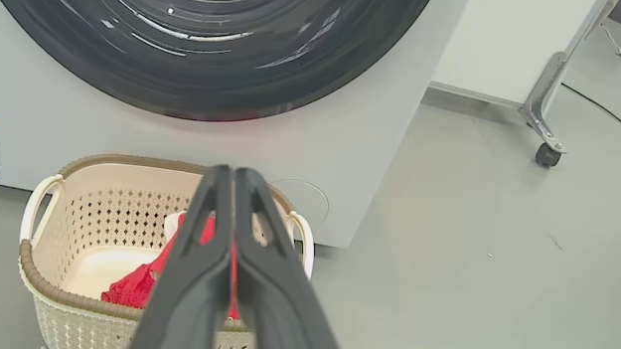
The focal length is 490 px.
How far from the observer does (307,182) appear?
0.647 metres

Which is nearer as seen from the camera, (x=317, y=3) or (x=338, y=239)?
(x=317, y=3)

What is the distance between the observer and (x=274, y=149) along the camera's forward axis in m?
0.607

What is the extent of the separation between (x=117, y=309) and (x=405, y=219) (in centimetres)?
53.7

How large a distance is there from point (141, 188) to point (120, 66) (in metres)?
0.153

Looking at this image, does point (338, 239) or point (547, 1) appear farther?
point (547, 1)

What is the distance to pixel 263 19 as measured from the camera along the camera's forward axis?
19.42 inches

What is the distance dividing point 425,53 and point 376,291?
0.335 m

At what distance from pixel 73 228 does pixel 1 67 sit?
204mm

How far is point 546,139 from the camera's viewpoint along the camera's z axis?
44.63 inches

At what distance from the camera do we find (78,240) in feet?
1.823

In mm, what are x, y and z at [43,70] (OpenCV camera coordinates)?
(-302, -117, 508)

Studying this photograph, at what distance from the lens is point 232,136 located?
1.929ft

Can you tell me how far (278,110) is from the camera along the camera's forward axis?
0.534m

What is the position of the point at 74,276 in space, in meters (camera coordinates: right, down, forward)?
(-0.268, 0.118, 0.533)

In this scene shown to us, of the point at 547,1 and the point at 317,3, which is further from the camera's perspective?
the point at 547,1

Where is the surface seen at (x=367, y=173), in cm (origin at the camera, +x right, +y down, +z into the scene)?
(7.1, -0.2, 64.5)

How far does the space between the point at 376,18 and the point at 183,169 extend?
0.908 ft

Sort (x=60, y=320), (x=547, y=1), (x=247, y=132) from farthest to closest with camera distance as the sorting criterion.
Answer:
(x=547, y=1) → (x=247, y=132) → (x=60, y=320)

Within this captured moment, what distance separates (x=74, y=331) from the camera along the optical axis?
425mm

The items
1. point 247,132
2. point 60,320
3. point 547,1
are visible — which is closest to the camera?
point 60,320

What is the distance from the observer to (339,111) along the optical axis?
0.583 m

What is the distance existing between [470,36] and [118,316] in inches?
39.41
